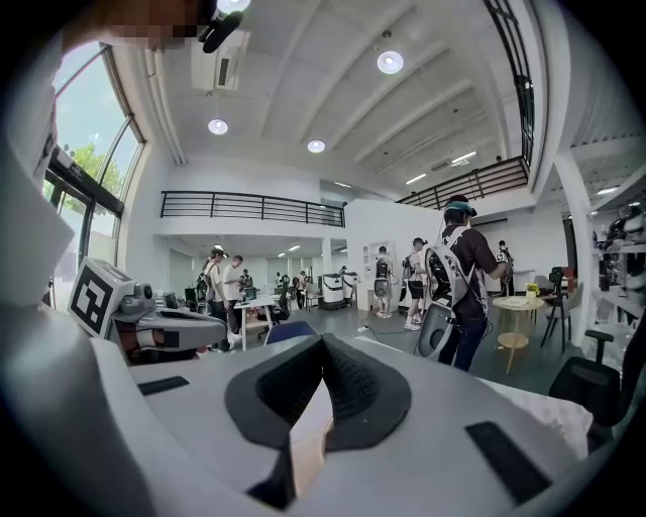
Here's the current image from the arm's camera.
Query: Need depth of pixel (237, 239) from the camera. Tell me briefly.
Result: 4.45 meters, roughly.
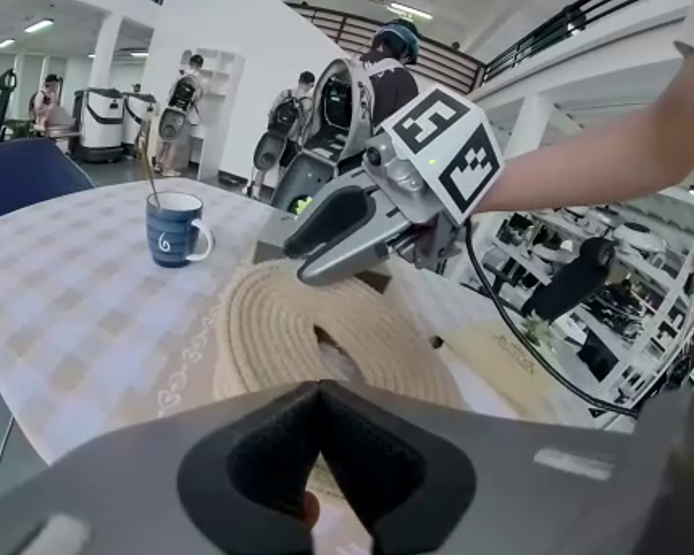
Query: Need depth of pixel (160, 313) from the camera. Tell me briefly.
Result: 0.23 meters, roughly.
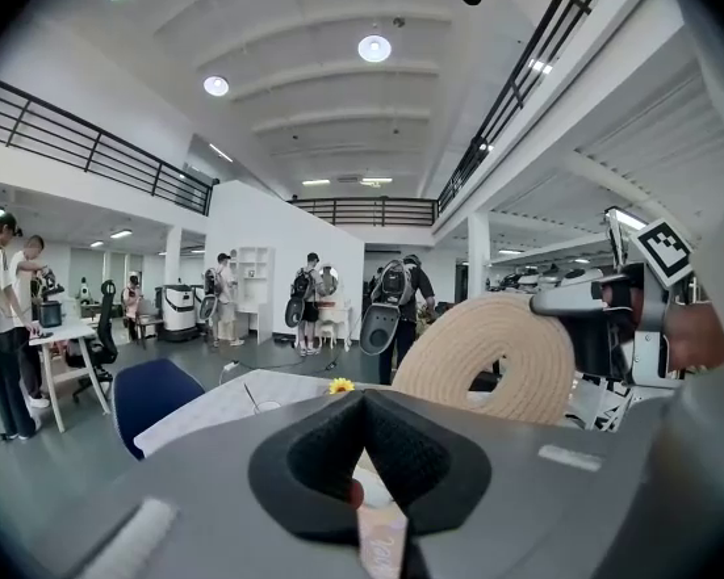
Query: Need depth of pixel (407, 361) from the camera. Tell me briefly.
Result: 0.23 meters, roughly.
